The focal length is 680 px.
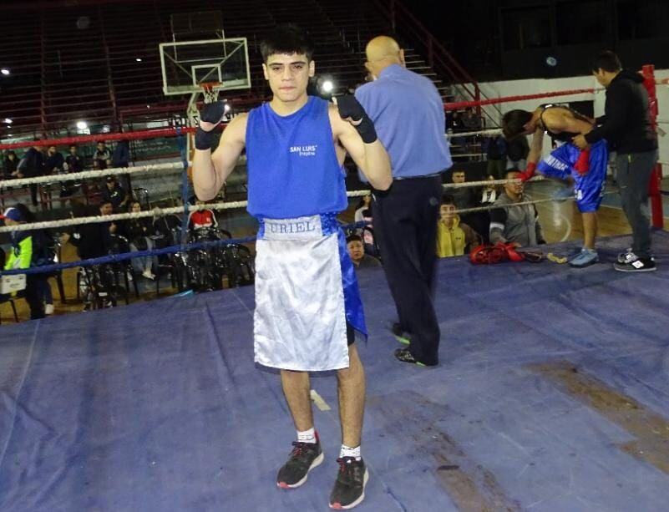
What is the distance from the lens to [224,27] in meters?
14.1

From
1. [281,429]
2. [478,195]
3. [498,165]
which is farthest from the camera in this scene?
[498,165]

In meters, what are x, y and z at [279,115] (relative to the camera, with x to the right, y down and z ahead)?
(-0.15, -0.37, 1.82)

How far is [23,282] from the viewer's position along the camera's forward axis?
4594mm

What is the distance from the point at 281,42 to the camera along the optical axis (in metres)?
1.74

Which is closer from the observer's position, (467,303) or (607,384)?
(607,384)

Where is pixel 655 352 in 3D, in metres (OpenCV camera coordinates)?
(1.23, 0.37, 2.62)

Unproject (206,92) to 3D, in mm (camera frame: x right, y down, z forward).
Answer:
(-1674, -2144, 8945)

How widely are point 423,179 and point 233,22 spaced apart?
517 inches

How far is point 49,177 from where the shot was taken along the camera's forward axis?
3752 millimetres

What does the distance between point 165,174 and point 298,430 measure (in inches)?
405

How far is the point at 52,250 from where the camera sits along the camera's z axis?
6.61m

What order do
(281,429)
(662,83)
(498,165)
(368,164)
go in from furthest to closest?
(498,165)
(662,83)
(281,429)
(368,164)

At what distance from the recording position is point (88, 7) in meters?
15.4

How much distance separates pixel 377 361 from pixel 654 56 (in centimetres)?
1290

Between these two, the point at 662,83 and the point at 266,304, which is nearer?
the point at 266,304

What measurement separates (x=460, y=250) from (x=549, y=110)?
4.29 feet

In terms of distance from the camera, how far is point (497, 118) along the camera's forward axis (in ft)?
42.1

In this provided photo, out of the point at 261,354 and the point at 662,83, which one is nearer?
the point at 261,354

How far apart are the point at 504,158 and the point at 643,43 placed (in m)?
5.60

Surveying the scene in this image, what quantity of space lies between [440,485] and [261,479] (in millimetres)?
515

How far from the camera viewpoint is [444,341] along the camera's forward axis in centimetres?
293

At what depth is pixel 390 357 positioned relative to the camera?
9.25ft
